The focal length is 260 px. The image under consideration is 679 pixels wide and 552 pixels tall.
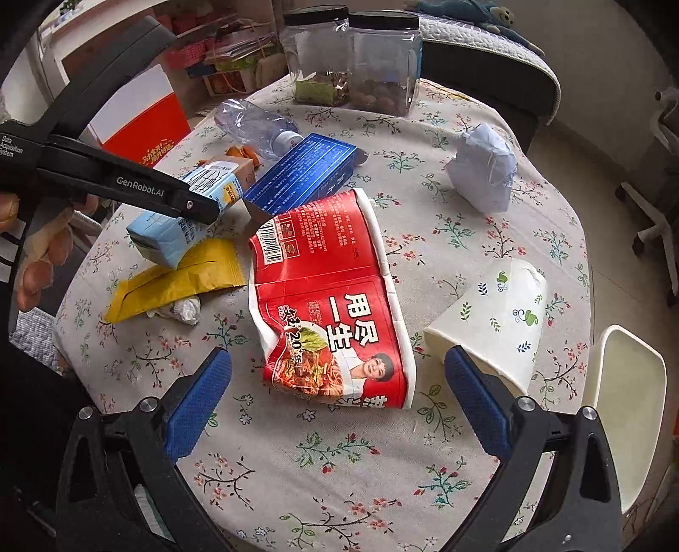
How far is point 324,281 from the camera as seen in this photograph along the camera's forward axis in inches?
6.34

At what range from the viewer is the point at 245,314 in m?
0.196

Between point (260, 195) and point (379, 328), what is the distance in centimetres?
14.4

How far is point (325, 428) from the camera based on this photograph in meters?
0.154

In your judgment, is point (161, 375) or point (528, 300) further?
point (161, 375)

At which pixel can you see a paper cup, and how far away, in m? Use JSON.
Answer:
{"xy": [497, 323], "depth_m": 0.132}

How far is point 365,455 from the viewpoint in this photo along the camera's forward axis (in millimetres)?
145

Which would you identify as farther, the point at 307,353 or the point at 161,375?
the point at 161,375

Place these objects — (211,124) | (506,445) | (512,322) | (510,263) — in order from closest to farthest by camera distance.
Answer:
1. (506,445)
2. (512,322)
3. (510,263)
4. (211,124)

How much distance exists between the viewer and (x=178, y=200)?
0.114m

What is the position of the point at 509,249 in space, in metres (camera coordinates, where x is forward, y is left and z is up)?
(0.211, -0.162, 0.026)

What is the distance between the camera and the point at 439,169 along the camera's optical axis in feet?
0.860

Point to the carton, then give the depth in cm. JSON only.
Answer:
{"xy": [168, 234], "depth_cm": 14.8}

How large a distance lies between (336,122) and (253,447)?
0.369 m

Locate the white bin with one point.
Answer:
(628, 408)

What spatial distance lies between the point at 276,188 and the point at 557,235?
297mm

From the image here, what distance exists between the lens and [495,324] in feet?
0.433

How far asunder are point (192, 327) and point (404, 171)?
0.259m

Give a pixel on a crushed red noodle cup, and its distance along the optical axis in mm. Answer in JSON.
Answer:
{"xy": [331, 297], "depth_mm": 159}

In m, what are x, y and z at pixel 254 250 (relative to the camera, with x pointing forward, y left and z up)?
(0.143, 0.049, 0.016)

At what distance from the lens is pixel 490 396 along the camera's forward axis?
0.074 metres
